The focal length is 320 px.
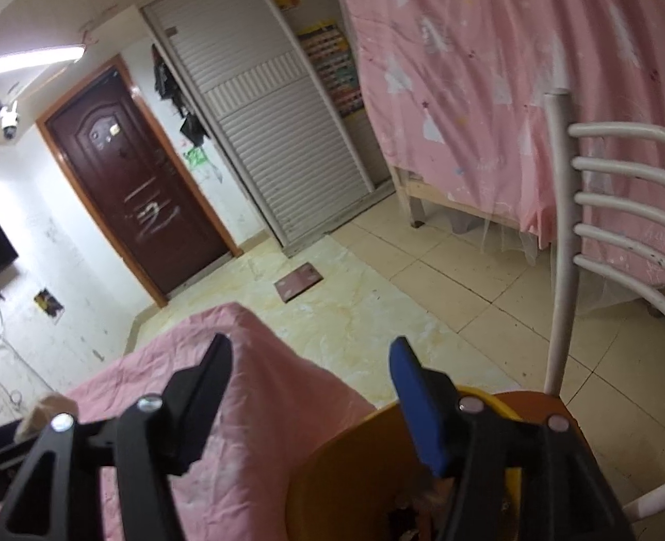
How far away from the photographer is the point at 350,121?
6.682 feet

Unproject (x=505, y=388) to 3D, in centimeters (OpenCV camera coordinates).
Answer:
(54.4, 36.6, 83.7)

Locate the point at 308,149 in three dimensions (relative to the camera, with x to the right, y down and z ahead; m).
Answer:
(-0.151, -0.788, 1.968)

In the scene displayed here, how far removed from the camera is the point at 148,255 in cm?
240.8

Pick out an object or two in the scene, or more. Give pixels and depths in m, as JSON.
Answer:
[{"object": "yellow bin", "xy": [331, 536], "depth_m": 0.249}, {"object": "white chair", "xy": [561, 251], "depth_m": 0.295}]

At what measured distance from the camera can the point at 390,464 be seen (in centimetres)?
33.4

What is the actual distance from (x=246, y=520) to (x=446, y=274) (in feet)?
4.456

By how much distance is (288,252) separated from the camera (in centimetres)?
218.9

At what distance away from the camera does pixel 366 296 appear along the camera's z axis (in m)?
1.505

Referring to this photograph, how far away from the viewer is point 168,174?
2.308m

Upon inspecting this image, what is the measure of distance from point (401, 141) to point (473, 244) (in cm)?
60.4

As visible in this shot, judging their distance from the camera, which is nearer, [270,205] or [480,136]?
[480,136]

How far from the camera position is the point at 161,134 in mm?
2046

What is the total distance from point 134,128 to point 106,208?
714mm

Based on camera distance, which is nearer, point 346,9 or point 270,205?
point 346,9

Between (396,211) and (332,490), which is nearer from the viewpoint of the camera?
(332,490)

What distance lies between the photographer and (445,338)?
110.9cm

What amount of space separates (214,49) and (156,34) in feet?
1.328
